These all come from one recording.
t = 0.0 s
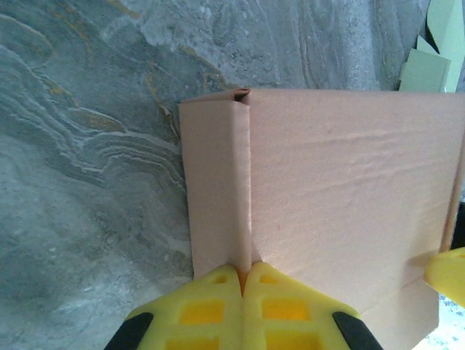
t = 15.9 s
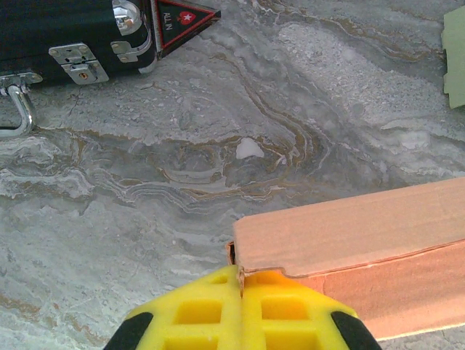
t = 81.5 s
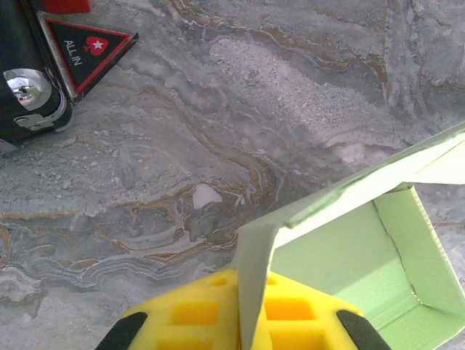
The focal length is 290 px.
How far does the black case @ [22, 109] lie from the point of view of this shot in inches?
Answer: roughly 5.8 in
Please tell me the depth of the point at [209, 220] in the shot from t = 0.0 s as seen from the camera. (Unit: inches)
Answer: roughly 3.9 in
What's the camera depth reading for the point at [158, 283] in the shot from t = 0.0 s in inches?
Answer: roughly 4.4 in
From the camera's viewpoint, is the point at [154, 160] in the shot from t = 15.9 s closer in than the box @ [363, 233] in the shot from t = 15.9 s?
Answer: no
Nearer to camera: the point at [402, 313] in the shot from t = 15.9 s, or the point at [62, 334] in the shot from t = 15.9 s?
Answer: the point at [402, 313] in the shot from t = 15.9 s
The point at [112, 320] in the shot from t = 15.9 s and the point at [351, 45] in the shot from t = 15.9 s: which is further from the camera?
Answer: the point at [351, 45] in the shot from t = 15.9 s
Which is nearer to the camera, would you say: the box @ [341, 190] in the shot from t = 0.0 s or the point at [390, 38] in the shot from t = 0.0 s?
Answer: the box @ [341, 190] in the shot from t = 0.0 s
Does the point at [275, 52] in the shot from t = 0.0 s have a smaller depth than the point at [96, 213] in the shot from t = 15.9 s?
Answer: yes
